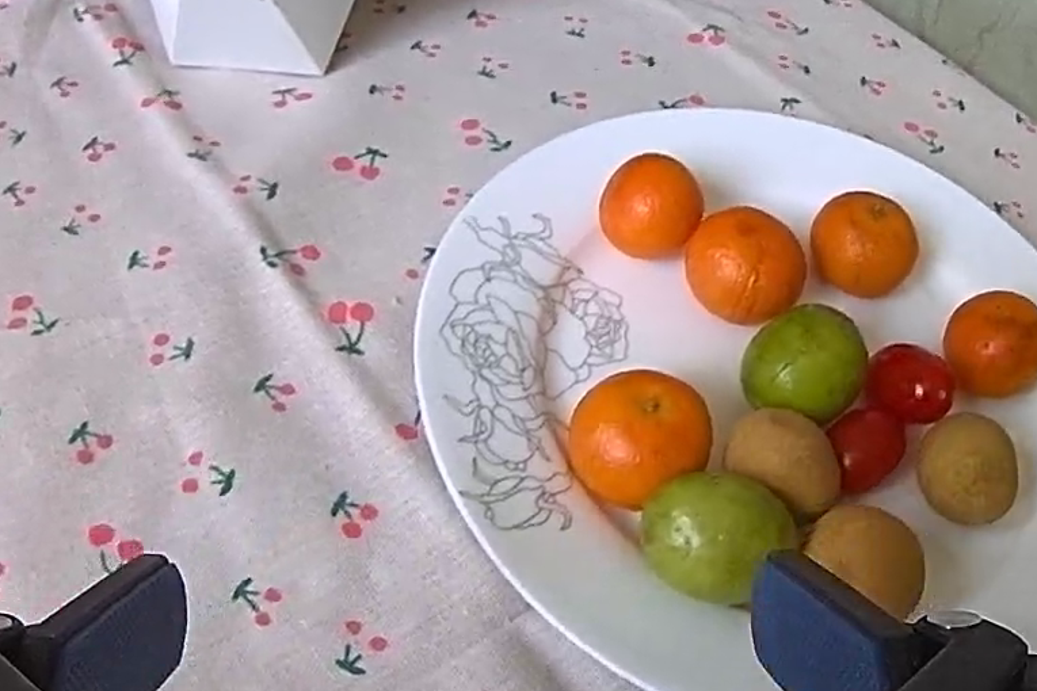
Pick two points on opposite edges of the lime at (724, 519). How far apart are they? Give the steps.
Actual span ≈ 2.8 cm
Edges: (668, 583), (757, 483)
Span in the image = sqrt((757 - 668)^2 + (583 - 483)^2) = 134 px
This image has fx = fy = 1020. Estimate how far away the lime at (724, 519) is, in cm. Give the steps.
Depth = focal length * actual span / span in the image = 1020 * 2.8 / 134 = 21.3 cm
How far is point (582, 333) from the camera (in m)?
0.265
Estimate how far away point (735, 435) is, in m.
0.227
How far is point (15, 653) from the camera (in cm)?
9.6
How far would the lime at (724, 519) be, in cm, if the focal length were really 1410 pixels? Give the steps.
Depth = focal length * actual span / span in the image = 1410 * 2.8 / 134 = 29.5 cm
